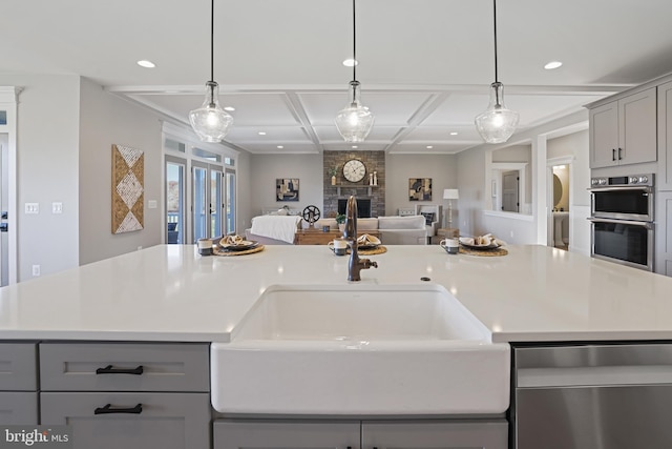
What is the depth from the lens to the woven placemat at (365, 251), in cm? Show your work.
Edge pixels: (347, 253), (386, 248)
True size parallel to the image plane ≈ 23.3 cm
Size in the image = sqrt((386 - 347)^2 + (253 - 248)^2) = 39 px
Focal length ≈ 350 px
Depth = focal length * true size / size in the image = 350 * 23.3 / 39 = 209.1 cm
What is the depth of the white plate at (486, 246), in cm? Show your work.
Edge pixels: (459, 243), (502, 244)
True size parallel to the image plane ≈ 25.4 cm
Size in the image = sqrt((502 - 459)^2 + (244 - 243)^2) = 43 px
Depth = focal length * true size / size in the image = 350 * 25.4 / 43 = 206.7 cm
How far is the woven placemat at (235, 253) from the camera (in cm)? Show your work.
Edge pixels: (213, 252), (264, 249)
True size parallel to the image plane ≈ 30.1 cm
Size in the image = sqrt((264 - 213)^2 + (252 - 249)^2) = 51 px
Depth = focal length * true size / size in the image = 350 * 30.1 / 51 = 206.6 cm
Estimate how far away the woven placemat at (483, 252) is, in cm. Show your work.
Edge pixels: (459, 251), (508, 252)
True size parallel to the image plane ≈ 28.2 cm
Size in the image = sqrt((508 - 459)^2 + (252 - 251)^2) = 49 px
Depth = focal length * true size / size in the image = 350 * 28.2 / 49 = 201.4 cm
